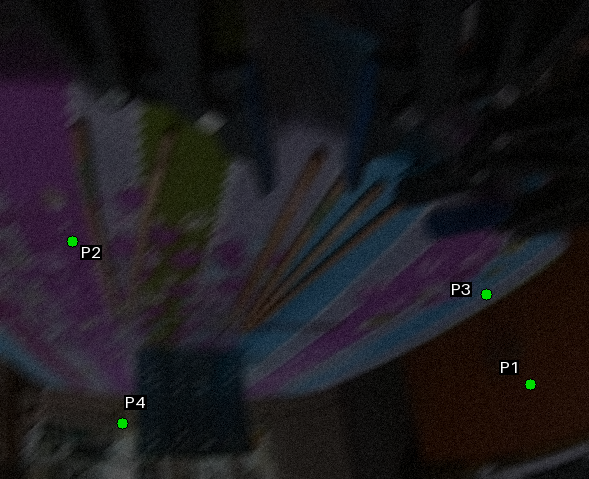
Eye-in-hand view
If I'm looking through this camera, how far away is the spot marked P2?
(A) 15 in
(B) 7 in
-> (B)
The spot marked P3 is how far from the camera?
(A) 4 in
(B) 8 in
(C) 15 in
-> (C)
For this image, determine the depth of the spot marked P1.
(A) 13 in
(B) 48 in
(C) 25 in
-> (C)
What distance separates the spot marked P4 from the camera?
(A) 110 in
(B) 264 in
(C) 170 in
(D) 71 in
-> (D)
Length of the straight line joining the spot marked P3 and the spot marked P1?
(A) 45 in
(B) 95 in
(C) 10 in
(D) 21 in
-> (D)
